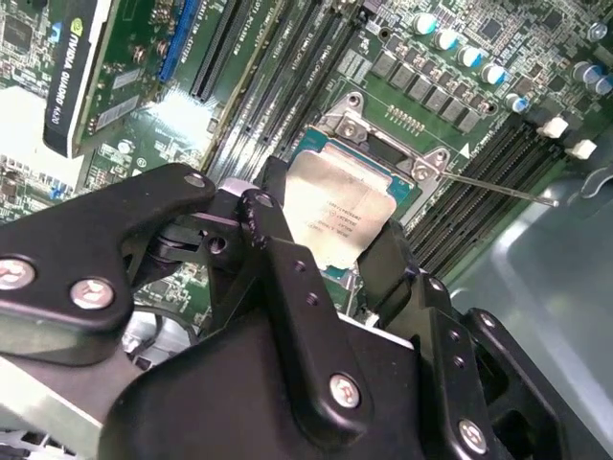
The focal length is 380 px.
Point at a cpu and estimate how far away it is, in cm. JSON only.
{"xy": [335, 216], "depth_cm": 14.4}
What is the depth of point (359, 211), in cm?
14.3
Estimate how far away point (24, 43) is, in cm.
18.2
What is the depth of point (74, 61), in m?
0.120
